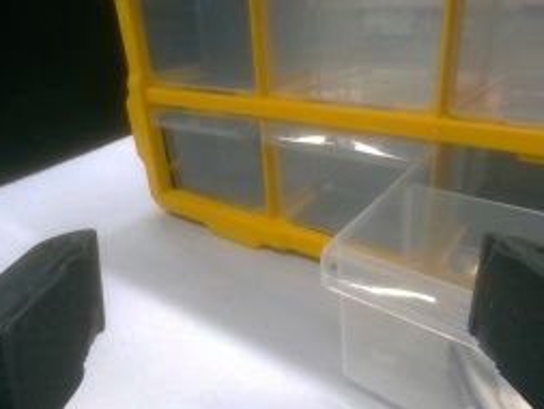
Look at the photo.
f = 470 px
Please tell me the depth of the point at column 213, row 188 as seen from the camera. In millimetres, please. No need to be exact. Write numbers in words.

Four hundred two millimetres.

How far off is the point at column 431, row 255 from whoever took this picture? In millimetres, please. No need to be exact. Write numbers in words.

Two hundred forty-six millimetres.

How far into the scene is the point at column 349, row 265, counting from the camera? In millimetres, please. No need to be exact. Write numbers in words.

One hundred seventy-eight millimetres.

